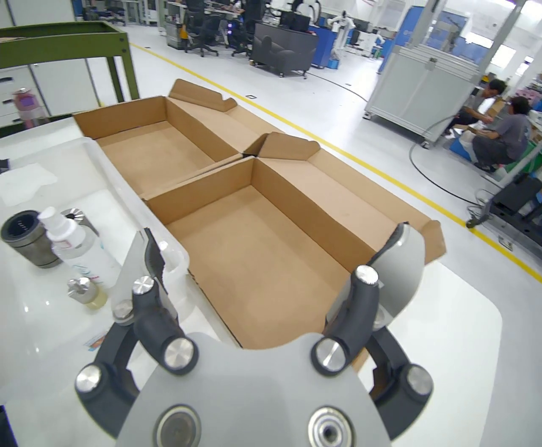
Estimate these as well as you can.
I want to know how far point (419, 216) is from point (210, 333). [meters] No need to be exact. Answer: Roughly 0.49 m.
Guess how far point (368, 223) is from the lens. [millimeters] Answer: Roughly 373 mm.
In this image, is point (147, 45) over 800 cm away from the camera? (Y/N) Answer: N.
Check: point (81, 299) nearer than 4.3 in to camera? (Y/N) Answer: N.
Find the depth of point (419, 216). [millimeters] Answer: Roughly 447 mm.
